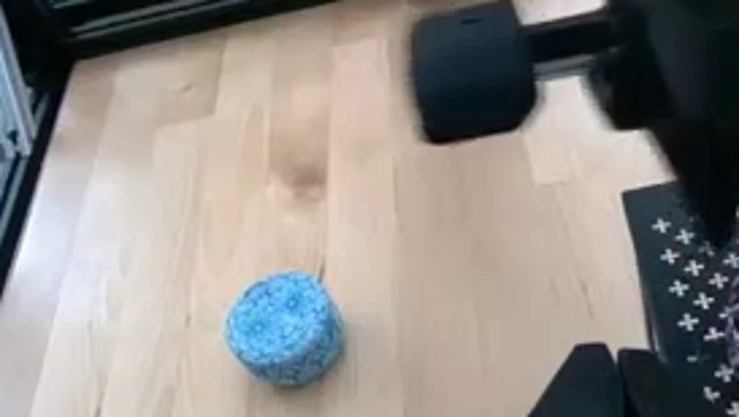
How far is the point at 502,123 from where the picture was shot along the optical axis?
265mm

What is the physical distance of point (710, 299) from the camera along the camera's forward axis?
0.324 metres

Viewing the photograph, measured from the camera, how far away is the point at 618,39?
263 millimetres

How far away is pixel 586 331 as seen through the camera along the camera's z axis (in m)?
0.486

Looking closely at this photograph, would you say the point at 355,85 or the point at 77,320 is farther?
the point at 355,85

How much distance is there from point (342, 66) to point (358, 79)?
25mm

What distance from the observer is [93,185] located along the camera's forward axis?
0.702m

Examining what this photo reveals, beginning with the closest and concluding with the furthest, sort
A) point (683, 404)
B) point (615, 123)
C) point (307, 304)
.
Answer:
point (683, 404) → point (615, 123) → point (307, 304)

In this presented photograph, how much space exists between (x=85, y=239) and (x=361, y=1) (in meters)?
0.286

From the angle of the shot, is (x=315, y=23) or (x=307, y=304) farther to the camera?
(x=315, y=23)

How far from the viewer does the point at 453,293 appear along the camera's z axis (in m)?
0.533

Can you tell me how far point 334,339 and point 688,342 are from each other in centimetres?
24.5

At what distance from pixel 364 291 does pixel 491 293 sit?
0.270ft

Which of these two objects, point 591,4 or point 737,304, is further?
point 591,4

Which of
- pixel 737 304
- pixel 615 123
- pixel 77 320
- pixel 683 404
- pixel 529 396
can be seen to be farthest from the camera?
pixel 77 320

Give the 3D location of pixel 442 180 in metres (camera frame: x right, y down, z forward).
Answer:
(0.051, -0.019, 0.594)

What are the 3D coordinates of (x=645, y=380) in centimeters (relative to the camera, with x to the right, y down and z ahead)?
(2.9, 1.8, 8.9)

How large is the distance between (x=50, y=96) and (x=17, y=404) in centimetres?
29.3

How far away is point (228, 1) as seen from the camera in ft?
2.543

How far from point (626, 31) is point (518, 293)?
0.933 ft

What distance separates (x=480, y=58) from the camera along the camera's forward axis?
260 mm

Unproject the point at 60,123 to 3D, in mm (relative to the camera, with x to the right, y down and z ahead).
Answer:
(-241, -68, 765)

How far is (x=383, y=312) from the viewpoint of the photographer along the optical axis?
1.776ft
